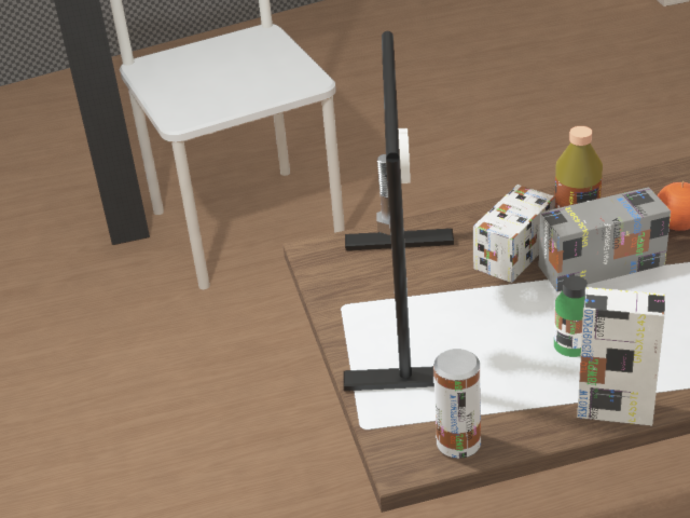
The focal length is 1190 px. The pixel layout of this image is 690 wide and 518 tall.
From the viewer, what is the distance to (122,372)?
9.084 ft

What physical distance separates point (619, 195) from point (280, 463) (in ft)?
3.665

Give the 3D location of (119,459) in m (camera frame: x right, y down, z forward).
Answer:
(-0.483, 0.428, 2.547)

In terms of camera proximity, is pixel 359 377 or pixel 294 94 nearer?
pixel 359 377

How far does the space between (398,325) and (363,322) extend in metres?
0.169

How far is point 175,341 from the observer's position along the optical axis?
9.333 ft

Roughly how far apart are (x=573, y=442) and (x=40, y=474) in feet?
4.784

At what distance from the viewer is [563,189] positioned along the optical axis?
5.496ft

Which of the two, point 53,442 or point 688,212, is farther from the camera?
point 53,442

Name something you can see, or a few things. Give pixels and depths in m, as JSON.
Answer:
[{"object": "bottle", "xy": [569, 316], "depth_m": 1.502}, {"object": "box", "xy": [510, 233], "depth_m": 1.639}, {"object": "can", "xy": [457, 403], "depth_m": 1.356}]

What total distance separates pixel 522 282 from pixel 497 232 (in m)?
0.085

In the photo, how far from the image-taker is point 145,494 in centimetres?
246.0

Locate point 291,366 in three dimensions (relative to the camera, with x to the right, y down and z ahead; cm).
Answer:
(-12.3, 24.7, 274.3)

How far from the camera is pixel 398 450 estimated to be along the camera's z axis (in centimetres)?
143.3

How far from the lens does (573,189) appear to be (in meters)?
1.665

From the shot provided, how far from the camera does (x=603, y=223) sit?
1.608 m

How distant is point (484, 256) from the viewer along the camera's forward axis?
1.678 metres

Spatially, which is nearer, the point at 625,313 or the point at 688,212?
the point at 625,313
